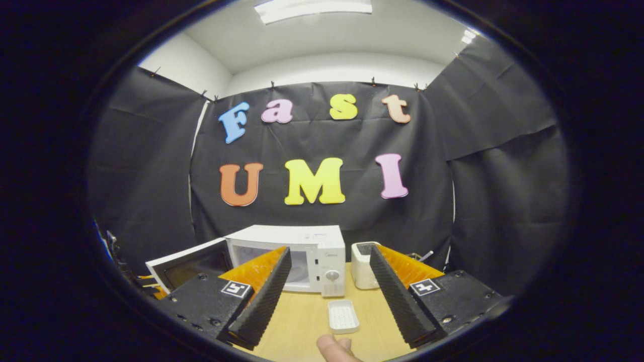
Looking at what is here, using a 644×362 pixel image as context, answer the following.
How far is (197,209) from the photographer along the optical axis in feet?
2.886

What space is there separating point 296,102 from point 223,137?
1.989 feet

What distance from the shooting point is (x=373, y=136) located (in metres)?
0.964

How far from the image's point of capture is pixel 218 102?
3.321 feet

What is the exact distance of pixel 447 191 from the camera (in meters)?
0.838

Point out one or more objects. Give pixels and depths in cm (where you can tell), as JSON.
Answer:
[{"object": "microwave", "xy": [297, 256]}, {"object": "toaster", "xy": [363, 265], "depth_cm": 47.0}]

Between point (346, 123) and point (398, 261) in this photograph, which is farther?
point (346, 123)

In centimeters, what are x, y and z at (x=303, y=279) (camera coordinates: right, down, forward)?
(-7.5, 40.5, 50.4)

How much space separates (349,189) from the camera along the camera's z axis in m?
0.936

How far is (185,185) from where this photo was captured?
77.6 cm

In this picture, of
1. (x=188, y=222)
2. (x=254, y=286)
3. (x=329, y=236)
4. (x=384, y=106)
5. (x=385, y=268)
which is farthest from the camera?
(x=384, y=106)

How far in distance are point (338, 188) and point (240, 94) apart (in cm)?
120.9

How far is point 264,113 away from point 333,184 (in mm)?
761

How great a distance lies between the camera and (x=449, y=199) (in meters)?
0.829

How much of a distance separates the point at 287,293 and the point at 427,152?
3.866 feet

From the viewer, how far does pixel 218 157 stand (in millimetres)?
955

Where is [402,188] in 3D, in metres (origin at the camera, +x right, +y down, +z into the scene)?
(0.479, 0.030, 0.893)

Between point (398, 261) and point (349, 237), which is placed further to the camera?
point (349, 237)
